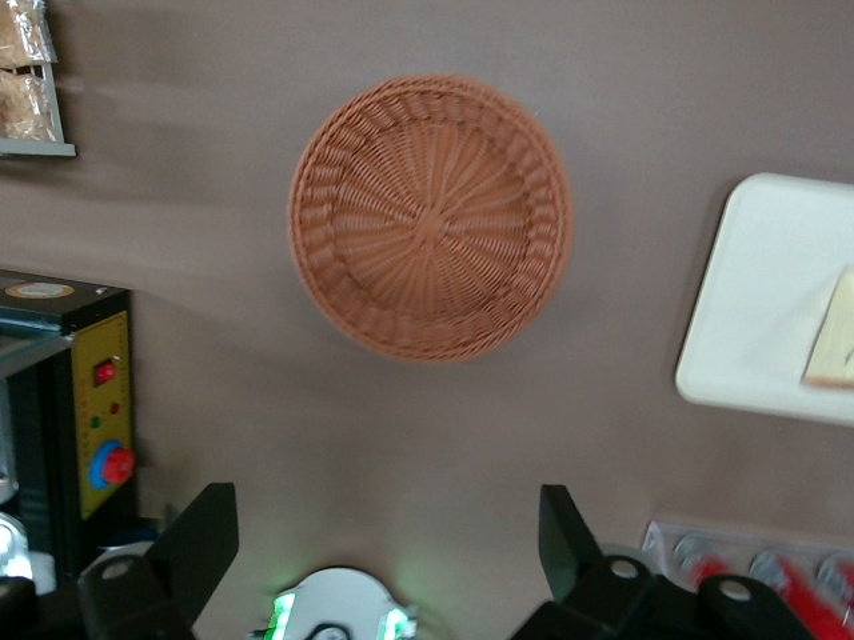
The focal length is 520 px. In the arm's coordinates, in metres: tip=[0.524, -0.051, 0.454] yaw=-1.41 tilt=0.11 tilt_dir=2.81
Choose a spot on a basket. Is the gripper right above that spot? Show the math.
Basket: at (430, 218)
Going straight down, the gripper lands at: (438, 270)
Error right in the image ≈ -0.008 m
Error up in the image ≈ 0.059 m
Image right, in the arm's axes = (cos(yaw), sin(yaw)) = (cos(-1.41), sin(-1.41)) = (0.160, -0.987)
Image up, in the arm's axes = (-sin(yaw), cos(yaw)) = (0.987, 0.160)
Move = error right · image right + error up · image up = -0.008 · (0.160, -0.987) + 0.059 · (0.987, 0.160) = (0.057, 0.017) m
Goal = tip + move = (0.524, -0.051) + (0.057, 0.017) = (0.581, -0.034) m
Distance to move = √(0.057² + 0.017²) = 0.059 m
Lined up (within 0.02 m)? 0.059 ≥ 0.02, so no
